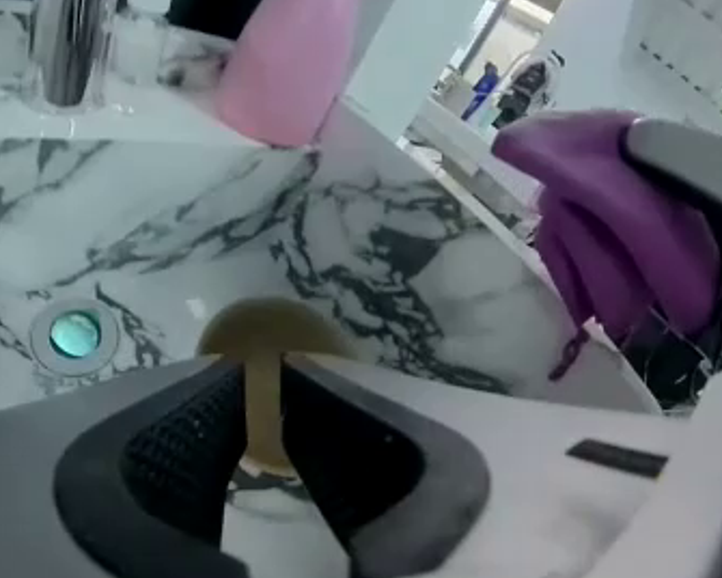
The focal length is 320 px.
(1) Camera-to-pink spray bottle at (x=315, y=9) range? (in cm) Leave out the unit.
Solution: 14.7
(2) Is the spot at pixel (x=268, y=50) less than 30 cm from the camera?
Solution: yes
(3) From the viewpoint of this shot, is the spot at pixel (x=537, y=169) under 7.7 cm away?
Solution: no
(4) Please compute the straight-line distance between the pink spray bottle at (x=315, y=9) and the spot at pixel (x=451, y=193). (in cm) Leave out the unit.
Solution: 14.4
